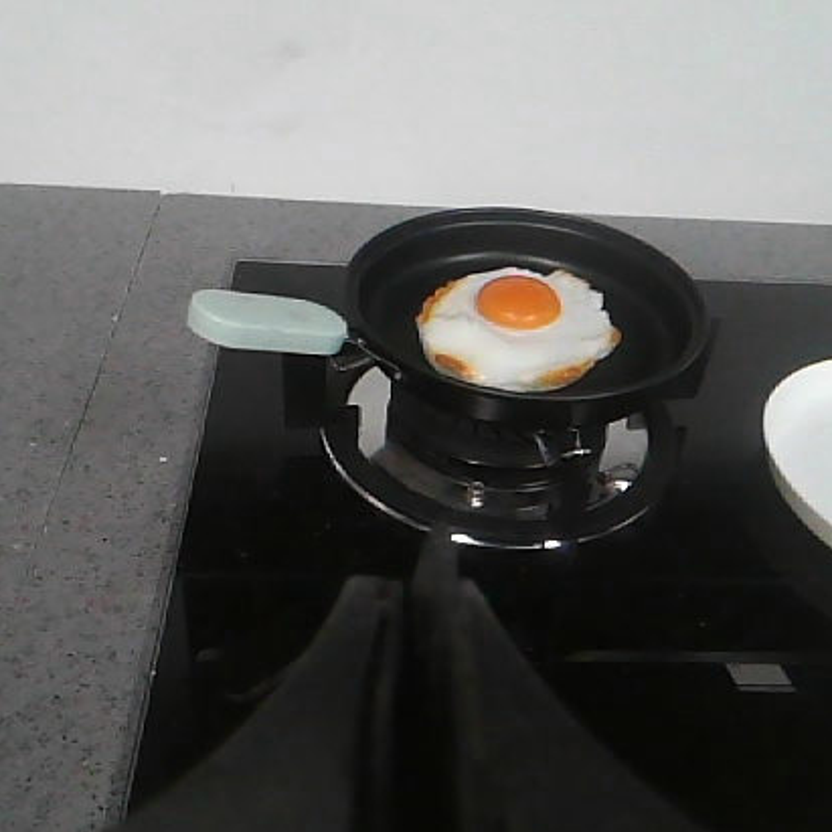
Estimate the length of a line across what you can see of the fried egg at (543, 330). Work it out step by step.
Physical size ≈ 9.3 cm
Opposite edges: (417, 325), (620, 334)
Apparent size = √((620 - 417)² + (334 - 325)²) = 203 px
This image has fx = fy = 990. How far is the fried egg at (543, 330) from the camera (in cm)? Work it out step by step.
Distance = focal length · physical size / apparent size = 990 · 9.3 / 203 = 45.4 cm
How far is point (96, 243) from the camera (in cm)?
63.5
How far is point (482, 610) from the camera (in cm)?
11.1
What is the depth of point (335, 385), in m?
0.468
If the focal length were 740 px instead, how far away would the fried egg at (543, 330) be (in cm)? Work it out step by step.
Distance = focal length · physical size / apparent size = 740 · 9.3 / 203 = 33.9 cm
